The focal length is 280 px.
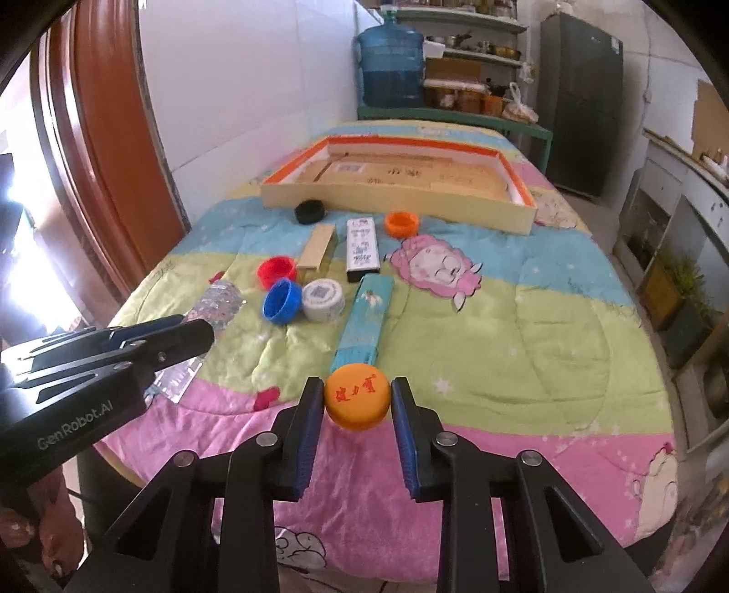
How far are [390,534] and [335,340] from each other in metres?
0.12

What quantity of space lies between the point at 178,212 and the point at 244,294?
20.0 centimetres

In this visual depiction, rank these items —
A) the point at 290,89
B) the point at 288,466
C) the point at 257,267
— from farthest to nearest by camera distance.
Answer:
the point at 290,89, the point at 257,267, the point at 288,466

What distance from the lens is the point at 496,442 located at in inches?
4.77

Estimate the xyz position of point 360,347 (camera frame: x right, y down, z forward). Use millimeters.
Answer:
(0, 20, 157)

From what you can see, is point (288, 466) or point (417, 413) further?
point (417, 413)

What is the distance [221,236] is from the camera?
0.897 ft

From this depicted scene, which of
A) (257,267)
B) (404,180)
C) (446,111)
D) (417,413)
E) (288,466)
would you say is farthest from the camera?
(446,111)

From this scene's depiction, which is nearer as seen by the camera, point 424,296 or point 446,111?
point 424,296

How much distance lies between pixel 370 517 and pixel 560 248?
0.29 metres

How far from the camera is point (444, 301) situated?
19.0cm

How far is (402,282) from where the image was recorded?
20.5 cm

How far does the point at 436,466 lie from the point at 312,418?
0.144 ft

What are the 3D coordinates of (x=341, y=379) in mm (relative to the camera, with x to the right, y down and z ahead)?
(-8, 29, 118)

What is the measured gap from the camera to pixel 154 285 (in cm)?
22.7

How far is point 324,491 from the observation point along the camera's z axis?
112 mm

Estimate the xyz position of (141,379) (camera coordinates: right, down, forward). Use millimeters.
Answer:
(-81, 25, 80)

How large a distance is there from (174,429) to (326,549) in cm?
11.1

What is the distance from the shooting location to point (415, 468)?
6.6 cm

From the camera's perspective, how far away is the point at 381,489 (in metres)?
0.11

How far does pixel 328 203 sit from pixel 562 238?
262 millimetres

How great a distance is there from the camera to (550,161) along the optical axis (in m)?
1.48

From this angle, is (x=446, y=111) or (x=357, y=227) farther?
(x=446, y=111)
